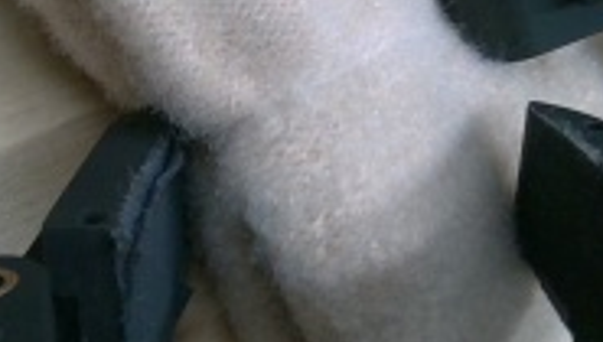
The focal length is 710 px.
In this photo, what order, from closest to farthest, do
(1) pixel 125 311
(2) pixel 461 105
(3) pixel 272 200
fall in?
(1) pixel 125 311, (3) pixel 272 200, (2) pixel 461 105

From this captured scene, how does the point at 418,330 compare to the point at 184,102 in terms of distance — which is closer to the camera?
the point at 184,102

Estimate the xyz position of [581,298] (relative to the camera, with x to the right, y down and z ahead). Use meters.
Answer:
(0.033, 0.015, 0.085)

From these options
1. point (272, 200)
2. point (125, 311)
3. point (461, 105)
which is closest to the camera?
point (125, 311)

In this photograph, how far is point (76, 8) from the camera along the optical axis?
0.10 m

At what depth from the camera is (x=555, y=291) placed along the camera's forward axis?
9.2 centimetres

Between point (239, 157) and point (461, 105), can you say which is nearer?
point (239, 157)

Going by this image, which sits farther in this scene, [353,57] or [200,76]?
[353,57]

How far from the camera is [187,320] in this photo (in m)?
0.11

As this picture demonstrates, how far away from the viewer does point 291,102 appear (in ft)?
0.33

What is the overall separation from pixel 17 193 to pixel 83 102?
1.7 centimetres

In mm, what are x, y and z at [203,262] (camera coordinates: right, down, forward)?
(-14, 13, 103)

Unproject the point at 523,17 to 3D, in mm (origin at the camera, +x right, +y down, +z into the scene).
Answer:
(35, -25, 112)

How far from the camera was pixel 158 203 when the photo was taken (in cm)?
7.8

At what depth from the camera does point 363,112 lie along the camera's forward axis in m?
0.11

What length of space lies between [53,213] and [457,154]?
0.06 meters

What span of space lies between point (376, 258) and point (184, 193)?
0.03m

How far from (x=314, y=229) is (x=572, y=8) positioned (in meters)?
0.05

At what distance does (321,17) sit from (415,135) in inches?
0.93

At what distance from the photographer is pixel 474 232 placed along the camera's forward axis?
100 millimetres

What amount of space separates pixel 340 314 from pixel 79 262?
0.04 m

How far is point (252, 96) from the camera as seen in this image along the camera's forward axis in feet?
0.29

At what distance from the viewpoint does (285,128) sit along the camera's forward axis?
3.84 inches
